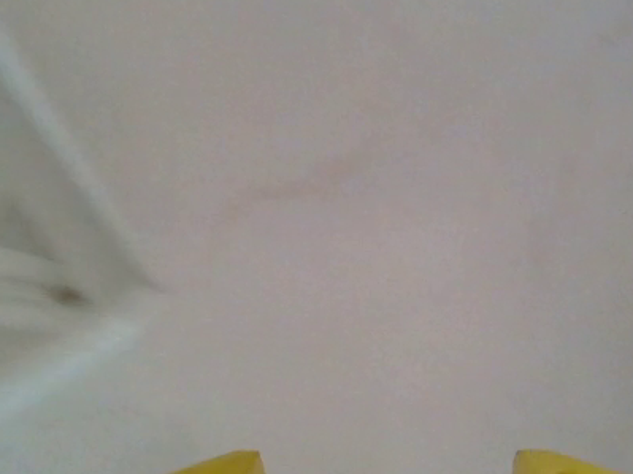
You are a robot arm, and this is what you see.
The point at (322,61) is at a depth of 29 centimetres.
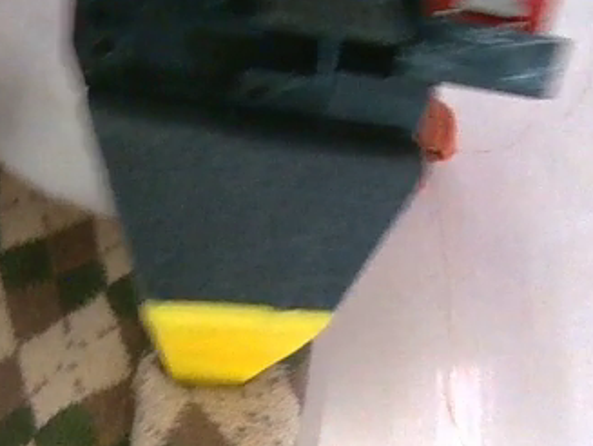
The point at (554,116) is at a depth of 25 centimetres.
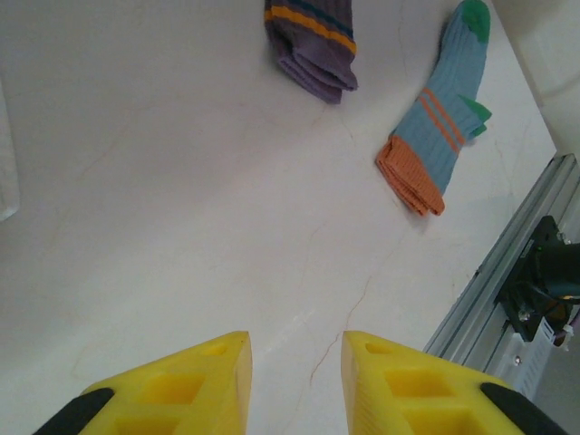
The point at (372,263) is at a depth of 30 centimetres.
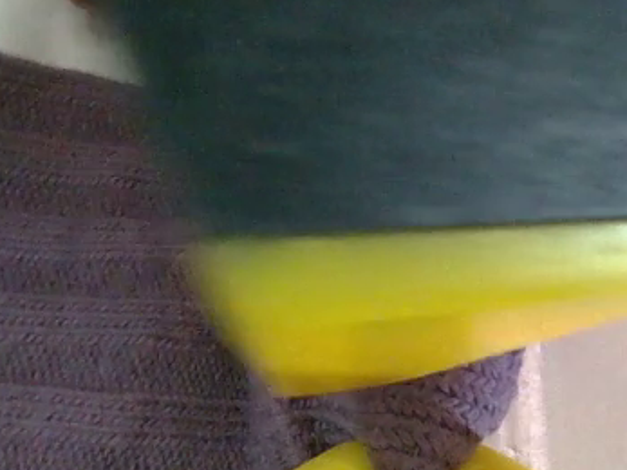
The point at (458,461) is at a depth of 8 centimetres.
